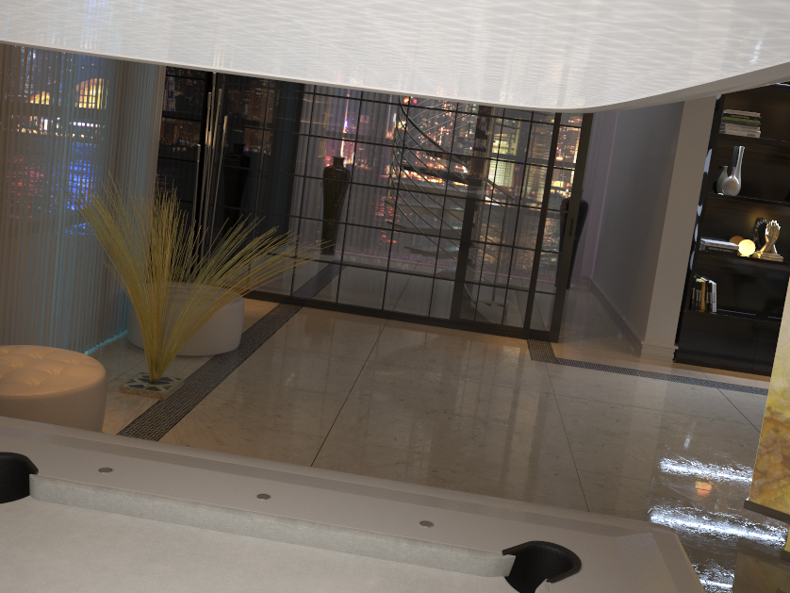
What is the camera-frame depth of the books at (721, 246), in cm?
676.2
